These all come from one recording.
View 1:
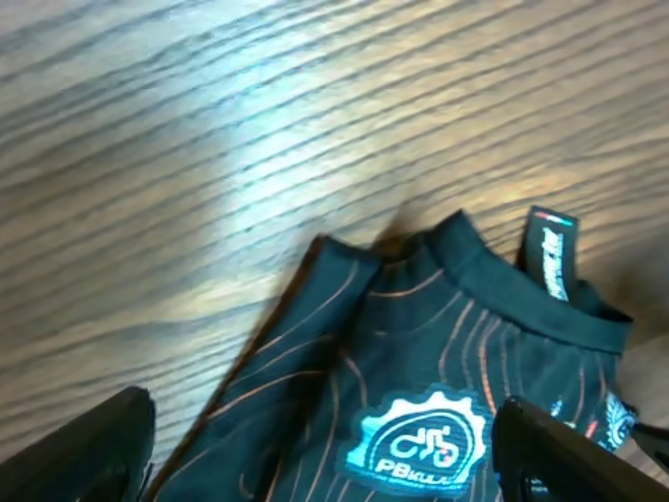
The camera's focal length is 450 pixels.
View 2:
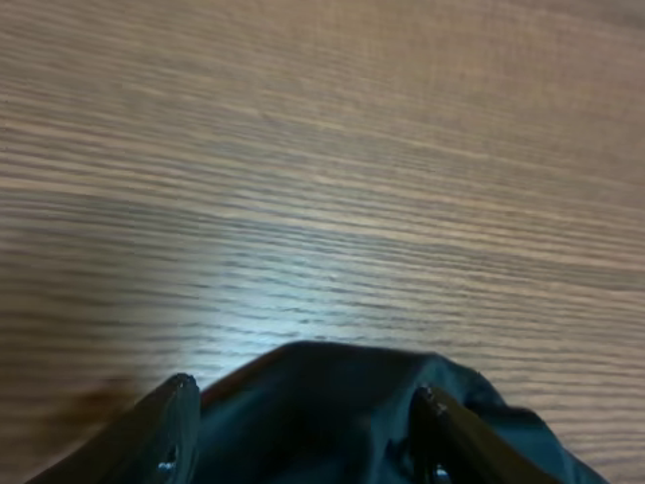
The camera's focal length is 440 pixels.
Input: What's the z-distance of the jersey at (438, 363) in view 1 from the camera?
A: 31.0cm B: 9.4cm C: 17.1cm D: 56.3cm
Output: C
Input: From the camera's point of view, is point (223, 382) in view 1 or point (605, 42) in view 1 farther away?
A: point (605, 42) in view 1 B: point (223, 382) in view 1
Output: A
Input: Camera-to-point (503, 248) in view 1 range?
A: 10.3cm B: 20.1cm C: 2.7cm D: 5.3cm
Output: B
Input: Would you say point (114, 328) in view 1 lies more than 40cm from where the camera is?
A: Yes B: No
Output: B
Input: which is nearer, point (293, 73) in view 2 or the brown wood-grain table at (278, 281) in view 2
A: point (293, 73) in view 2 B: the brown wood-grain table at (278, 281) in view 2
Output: B
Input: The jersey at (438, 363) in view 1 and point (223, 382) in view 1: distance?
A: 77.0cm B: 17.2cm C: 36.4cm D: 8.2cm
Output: D
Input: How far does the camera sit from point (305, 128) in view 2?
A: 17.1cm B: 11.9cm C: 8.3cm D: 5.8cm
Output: A
